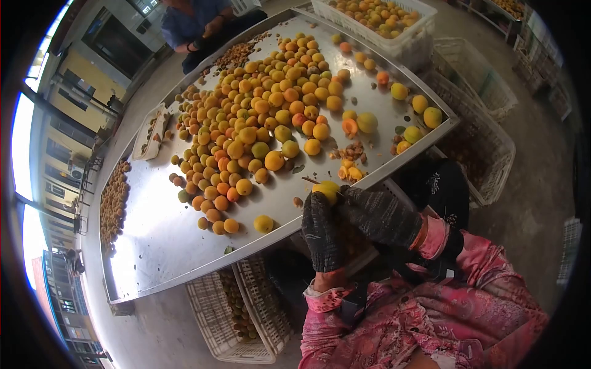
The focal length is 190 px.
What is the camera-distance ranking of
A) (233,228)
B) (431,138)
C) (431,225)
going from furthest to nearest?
(233,228) → (431,138) → (431,225)

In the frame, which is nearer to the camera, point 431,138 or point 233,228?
point 431,138

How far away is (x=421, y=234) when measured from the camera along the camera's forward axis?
21.7 cm

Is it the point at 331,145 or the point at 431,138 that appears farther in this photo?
the point at 331,145

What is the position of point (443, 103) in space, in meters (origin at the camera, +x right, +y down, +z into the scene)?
(0.369, -0.186, 0.356)

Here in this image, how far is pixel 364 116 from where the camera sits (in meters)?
0.42

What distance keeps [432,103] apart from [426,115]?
0.06 m

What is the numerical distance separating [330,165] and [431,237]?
0.31 m

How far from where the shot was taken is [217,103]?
0.64 meters

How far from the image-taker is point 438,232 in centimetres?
21.1

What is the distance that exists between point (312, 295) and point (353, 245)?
14.72 inches

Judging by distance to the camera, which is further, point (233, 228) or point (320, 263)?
point (233, 228)

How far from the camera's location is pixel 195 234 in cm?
52.6

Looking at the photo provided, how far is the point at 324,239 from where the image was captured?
250 mm

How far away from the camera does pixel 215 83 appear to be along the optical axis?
75.9cm

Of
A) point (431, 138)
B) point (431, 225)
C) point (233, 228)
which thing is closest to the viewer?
point (431, 225)

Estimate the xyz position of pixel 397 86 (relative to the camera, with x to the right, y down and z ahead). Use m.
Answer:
(0.266, -0.240, 0.421)

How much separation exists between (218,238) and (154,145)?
24.15 inches

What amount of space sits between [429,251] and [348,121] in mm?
347

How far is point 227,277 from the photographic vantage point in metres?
0.81

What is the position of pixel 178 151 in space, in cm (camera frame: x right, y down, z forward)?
(-51.8, -10.2, 68.6)

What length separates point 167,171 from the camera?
68.4 centimetres

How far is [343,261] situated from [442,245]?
41.7 cm
